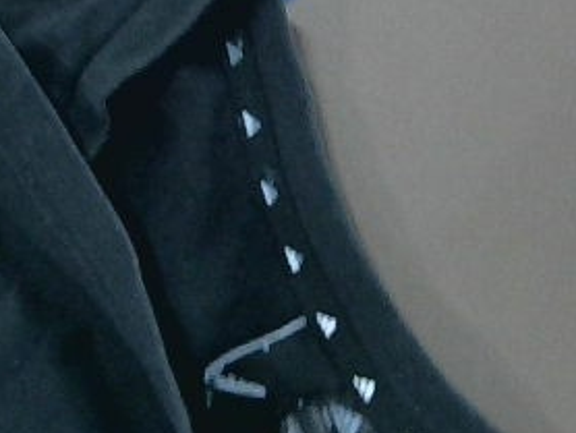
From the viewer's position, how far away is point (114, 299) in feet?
0.790

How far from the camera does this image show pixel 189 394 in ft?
0.826

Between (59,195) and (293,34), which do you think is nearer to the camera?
(59,195)

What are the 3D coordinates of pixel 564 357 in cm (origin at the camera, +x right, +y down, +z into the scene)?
(7.2, 3.6, 25.7)

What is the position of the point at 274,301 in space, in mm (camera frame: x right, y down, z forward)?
(-4, 22, 250)

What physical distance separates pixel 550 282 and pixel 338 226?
58mm

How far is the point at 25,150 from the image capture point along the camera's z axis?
9.51 inches

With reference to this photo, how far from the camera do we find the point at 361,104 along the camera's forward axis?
262mm

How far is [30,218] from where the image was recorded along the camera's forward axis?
0.245 m

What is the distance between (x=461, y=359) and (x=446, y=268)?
2.4 cm

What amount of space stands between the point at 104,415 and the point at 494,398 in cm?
10.2

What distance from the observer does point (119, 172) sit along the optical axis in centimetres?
25.6

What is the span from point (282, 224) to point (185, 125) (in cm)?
3.8

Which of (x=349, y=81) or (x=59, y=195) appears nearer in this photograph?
(x=59, y=195)

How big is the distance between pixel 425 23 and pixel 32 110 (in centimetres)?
10.8

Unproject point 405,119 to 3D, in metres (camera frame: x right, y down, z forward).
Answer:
(0.032, -0.027, 0.260)

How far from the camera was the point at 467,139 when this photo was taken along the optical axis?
10.19 inches

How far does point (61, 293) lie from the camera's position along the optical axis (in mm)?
247

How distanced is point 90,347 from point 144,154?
0.052 meters

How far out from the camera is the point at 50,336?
0.249 metres
